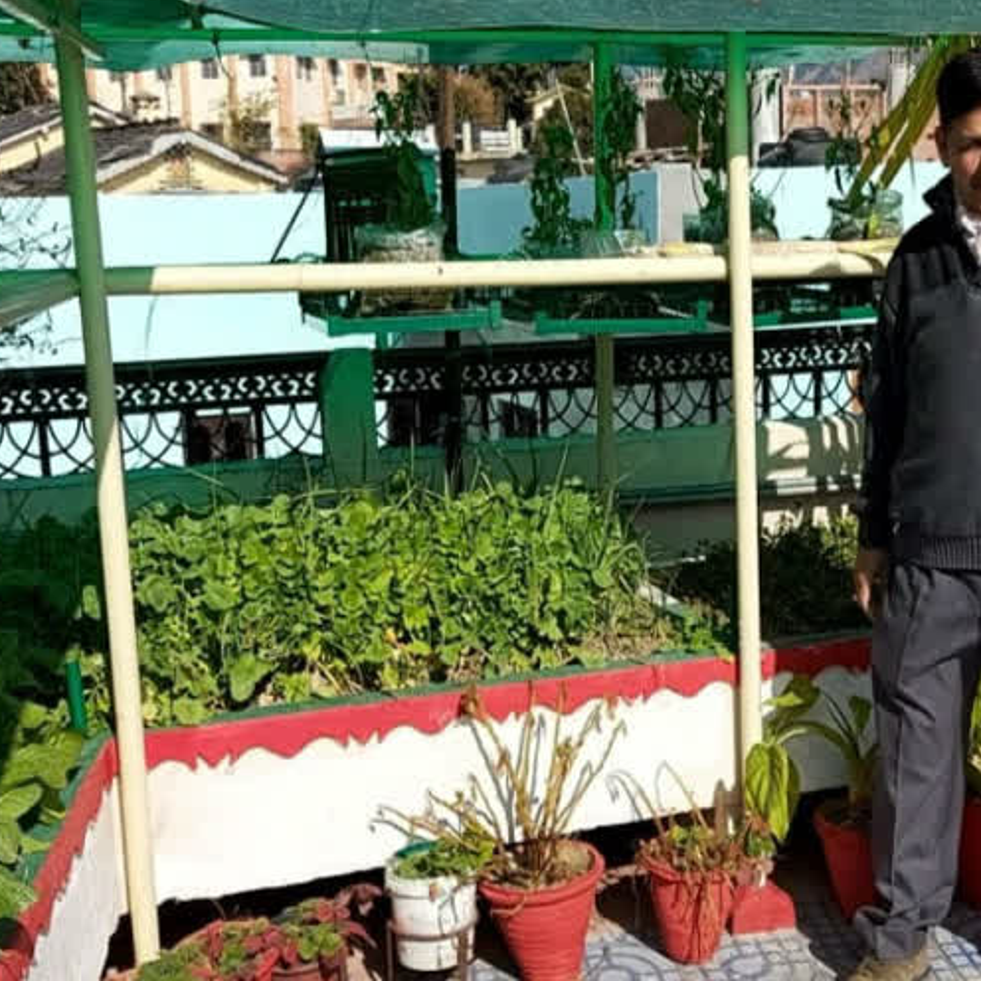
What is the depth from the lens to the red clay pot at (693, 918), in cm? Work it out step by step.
Edges: (688, 869), (688, 964)
Physical size across the view: about 22.9 cm
Size in the image = 964 - 869 = 95 px
Focal length: about 1460 px
Distance = focal length * physical size / size in the image = 1460 * 22.9 / 95 = 351.9 cm
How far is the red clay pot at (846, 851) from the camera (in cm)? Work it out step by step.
Edges: (825, 801), (856, 915)
Physical size across the view: about 29.8 cm
Size in the image = sqrt((856 - 825)^2 + (915 - 801)^2) = 118 px
Distance = focal length * physical size / size in the image = 1460 * 29.8 / 118 = 368.7 cm
